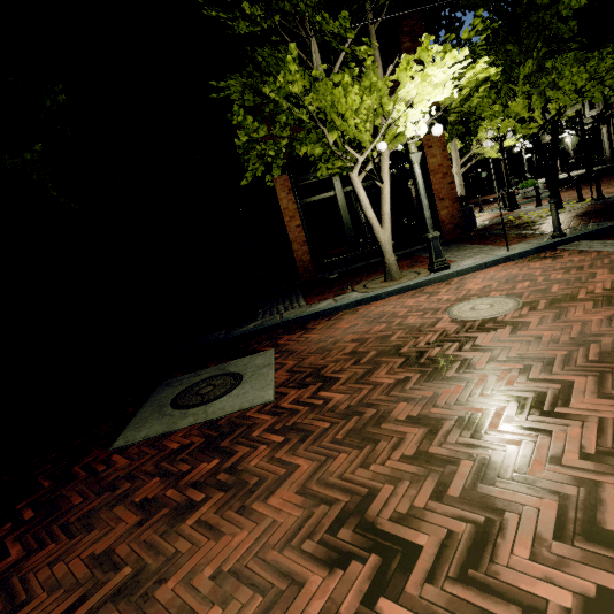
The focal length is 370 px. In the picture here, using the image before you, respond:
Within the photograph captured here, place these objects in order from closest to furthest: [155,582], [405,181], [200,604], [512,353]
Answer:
[200,604] → [155,582] → [512,353] → [405,181]

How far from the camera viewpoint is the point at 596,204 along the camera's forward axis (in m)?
11.3

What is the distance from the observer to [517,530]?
7.01 ft

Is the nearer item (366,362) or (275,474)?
(275,474)

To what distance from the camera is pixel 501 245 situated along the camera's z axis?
917cm

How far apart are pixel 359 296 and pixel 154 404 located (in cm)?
454

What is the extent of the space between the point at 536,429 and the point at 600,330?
76.8 inches

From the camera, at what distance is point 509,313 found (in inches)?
203

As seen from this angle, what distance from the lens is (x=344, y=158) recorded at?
306 inches

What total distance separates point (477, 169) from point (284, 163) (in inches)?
1524

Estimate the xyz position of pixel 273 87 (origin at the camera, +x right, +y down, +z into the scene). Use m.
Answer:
(-0.58, -3.75, 6.05)

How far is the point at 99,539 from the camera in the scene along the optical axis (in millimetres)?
3029

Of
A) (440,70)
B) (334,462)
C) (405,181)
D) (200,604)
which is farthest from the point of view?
(405,181)

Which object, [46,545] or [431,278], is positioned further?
[431,278]

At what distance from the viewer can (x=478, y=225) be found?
13691 mm

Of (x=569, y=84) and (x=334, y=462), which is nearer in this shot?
(x=334, y=462)

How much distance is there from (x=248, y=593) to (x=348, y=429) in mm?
1580

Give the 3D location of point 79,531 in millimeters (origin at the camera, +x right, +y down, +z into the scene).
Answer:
(-1906, 1875, 3195)

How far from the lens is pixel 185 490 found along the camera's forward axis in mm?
3331

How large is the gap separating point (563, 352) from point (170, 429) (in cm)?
445

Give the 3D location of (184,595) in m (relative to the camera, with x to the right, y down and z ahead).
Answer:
(-0.74, 1.73, 2.33)

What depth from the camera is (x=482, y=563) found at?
79.5 inches

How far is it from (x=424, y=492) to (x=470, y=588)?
2.17 feet
